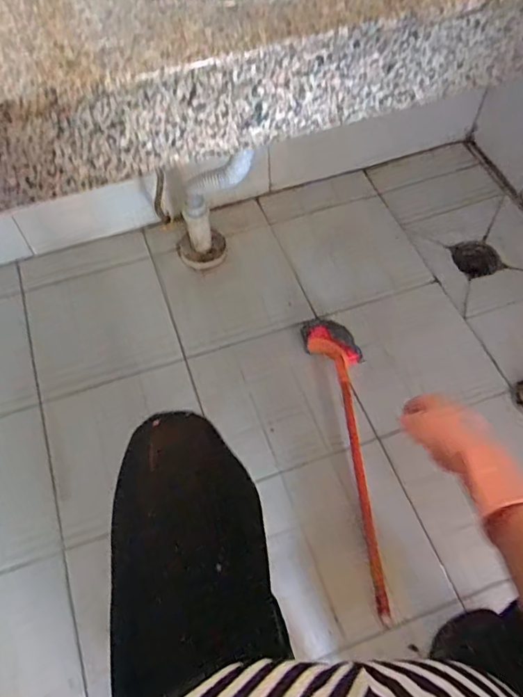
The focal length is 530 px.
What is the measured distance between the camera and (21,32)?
43.1 cm

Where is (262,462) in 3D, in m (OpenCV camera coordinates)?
(0.002, 0.217, 1.014)

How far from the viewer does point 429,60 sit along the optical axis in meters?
0.517

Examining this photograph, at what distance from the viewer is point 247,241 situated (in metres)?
1.292

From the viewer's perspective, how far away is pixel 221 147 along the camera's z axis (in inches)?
20.26

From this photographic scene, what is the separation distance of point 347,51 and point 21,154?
29.8cm

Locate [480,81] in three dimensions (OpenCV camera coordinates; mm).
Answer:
(229, -280, 557)

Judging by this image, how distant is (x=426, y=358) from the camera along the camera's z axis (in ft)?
3.733

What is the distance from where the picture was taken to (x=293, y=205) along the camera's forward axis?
1.353 m

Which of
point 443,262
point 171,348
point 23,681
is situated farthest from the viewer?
point 443,262

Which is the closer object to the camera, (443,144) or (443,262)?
(443,262)

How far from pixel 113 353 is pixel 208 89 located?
78.4cm

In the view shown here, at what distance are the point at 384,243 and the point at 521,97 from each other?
486 mm

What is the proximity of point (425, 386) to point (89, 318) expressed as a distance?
0.734m

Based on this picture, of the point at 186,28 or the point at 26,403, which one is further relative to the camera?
the point at 26,403

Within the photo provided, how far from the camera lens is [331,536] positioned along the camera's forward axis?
0.932m

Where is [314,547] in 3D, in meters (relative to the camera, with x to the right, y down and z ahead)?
(0.092, 0.346, 0.924)

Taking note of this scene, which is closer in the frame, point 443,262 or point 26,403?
point 26,403

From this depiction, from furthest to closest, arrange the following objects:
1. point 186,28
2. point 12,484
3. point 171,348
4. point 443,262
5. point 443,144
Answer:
point 443,144 → point 443,262 → point 171,348 → point 12,484 → point 186,28

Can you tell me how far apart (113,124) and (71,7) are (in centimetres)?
10.1

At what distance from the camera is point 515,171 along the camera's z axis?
1392 mm

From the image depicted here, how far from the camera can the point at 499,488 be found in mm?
537

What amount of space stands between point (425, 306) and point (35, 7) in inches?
38.23
